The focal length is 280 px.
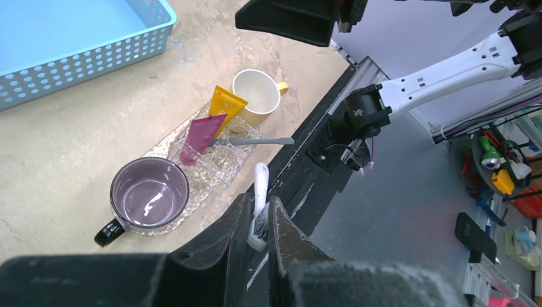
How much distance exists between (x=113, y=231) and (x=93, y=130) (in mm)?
180

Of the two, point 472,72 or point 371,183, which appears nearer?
point 472,72

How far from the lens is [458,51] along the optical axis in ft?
2.085

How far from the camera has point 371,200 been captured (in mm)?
599

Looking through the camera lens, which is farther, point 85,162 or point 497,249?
point 497,249

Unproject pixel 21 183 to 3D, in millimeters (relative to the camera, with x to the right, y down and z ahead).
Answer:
(-328, 37, 353)

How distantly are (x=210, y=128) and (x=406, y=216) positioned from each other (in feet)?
1.653

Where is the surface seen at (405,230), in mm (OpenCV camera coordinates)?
(293, 169, 613)

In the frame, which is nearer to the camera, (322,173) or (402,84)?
(402,84)

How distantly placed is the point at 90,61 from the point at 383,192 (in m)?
0.603

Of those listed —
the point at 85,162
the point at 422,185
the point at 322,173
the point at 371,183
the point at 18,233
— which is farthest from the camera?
the point at 422,185

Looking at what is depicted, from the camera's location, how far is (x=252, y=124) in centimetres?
45.3

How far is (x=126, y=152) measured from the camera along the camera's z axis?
0.421m

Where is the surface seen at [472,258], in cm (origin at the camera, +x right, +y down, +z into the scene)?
(48.8, 25.5, 67.4)

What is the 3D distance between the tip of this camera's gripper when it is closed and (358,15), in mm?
170

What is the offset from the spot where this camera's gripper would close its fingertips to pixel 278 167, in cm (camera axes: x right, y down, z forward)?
(1.4, 0.0, 38.5)

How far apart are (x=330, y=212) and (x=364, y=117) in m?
0.194

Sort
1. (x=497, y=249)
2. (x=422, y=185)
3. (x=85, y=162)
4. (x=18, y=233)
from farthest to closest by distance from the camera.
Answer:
(x=497, y=249)
(x=422, y=185)
(x=85, y=162)
(x=18, y=233)

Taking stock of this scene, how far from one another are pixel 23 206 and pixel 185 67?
322 millimetres

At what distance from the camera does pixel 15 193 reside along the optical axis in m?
0.347

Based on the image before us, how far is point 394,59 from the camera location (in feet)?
2.402

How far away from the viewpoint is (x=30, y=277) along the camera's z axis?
0.106 ft

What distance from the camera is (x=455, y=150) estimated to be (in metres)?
0.801

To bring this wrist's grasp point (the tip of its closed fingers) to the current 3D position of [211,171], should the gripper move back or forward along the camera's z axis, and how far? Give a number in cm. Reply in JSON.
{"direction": "forward", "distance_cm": 23.6}

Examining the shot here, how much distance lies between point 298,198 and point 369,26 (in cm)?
49.7

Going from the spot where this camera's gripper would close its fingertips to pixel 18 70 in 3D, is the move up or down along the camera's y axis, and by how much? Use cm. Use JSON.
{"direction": "up", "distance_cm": 12.4}

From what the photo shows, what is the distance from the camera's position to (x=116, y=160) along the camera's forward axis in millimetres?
412
